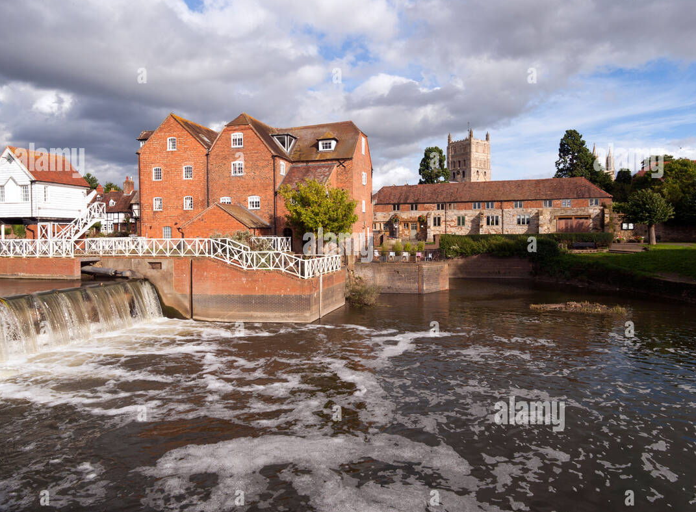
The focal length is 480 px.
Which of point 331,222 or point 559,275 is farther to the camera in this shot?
point 559,275

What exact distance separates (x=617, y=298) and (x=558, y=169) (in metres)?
52.1

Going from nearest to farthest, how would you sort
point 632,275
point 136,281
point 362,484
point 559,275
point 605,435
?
point 362,484, point 605,435, point 136,281, point 632,275, point 559,275

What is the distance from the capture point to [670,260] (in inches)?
1377

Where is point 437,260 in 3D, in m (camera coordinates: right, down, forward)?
(7.46, 0.43, 40.68)

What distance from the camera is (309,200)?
31926mm

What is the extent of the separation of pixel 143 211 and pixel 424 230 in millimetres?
35501

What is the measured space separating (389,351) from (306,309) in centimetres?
634

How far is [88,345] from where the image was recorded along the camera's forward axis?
17.3m

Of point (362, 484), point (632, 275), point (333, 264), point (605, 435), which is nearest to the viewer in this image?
point (362, 484)

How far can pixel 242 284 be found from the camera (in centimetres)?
2334

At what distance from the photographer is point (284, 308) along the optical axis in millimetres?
22965

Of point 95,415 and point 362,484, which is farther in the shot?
point 95,415

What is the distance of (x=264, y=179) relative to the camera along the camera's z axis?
3664 centimetres

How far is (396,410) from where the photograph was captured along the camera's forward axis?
11.6 m

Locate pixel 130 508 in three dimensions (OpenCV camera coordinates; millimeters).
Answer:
(-3356, 3890, 7211)

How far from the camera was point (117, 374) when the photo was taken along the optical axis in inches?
554

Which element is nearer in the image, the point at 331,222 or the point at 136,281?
the point at 136,281

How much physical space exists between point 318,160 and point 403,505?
1308 inches

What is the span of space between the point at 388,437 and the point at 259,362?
6.85 m

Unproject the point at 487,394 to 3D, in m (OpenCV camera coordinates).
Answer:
(3.69, 3.68, 12.77)

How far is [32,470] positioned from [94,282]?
17.8 m

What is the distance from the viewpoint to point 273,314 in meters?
23.0
